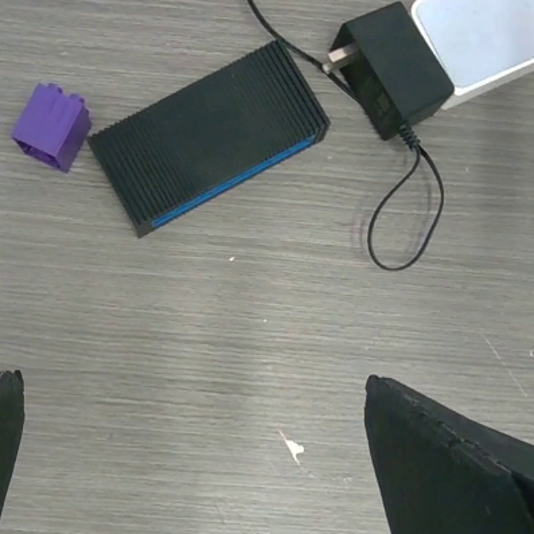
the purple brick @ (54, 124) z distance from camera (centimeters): 35
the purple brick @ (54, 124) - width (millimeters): 40
